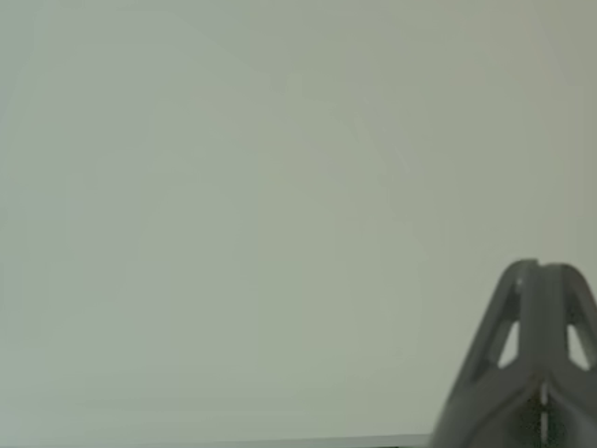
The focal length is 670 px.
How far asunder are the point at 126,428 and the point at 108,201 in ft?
1.196

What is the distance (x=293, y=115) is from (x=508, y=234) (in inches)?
10.24

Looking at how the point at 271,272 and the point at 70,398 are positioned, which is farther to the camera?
the point at 70,398

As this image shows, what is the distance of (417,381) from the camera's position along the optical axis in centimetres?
86.2

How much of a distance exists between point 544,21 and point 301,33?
0.731ft

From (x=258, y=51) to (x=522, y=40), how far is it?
24.3 centimetres

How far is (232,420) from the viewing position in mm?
957

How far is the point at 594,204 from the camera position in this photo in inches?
26.56

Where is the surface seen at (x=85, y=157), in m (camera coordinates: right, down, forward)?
(-0.198, -0.065, 0.750)

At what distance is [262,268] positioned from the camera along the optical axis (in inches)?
31.33

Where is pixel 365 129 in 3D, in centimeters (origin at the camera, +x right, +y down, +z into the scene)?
(6.6, -9.4, 68.0)

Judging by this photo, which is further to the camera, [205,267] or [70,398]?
[70,398]

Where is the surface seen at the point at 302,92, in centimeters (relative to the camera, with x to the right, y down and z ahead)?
(0.6, -12.6, 67.1)

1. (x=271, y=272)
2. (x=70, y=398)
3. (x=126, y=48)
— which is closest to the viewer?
(x=126, y=48)

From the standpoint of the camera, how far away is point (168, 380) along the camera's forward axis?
0.928 metres

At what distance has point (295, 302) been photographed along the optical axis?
2.685ft

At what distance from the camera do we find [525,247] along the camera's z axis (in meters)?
0.718

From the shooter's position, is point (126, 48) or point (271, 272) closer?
point (126, 48)

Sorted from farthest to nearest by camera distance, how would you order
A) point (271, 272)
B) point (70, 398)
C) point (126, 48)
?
point (70, 398), point (271, 272), point (126, 48)

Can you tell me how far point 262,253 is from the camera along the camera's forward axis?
0.782 meters

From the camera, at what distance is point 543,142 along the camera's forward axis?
2.130ft

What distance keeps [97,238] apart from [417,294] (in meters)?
0.345

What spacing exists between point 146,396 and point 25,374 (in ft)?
0.462
